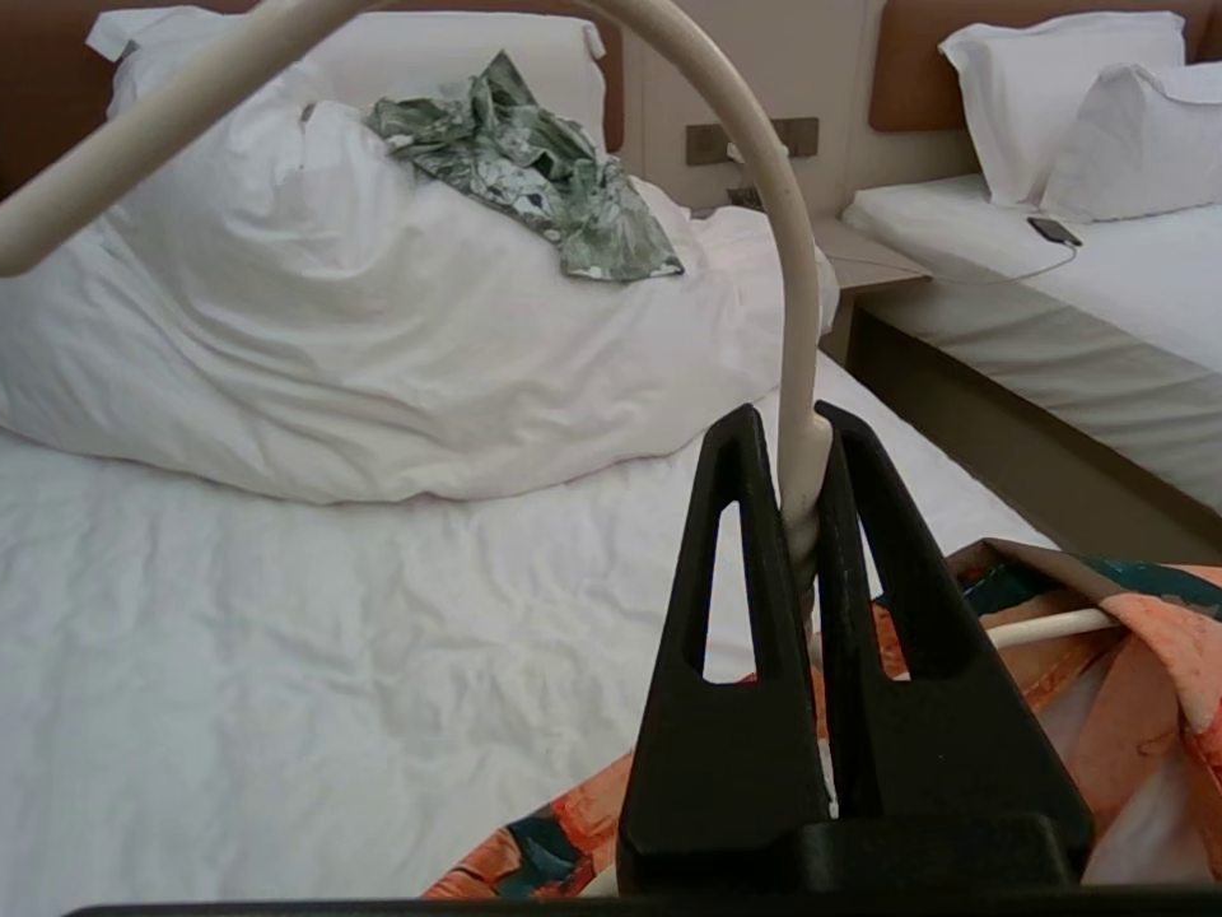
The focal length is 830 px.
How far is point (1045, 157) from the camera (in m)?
1.910
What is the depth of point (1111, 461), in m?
1.578
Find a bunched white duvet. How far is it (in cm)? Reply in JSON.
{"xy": [345, 345], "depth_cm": 88.1}
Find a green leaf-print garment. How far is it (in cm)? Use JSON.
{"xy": [533, 167], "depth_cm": 95.2}
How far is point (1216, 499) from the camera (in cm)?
136.6
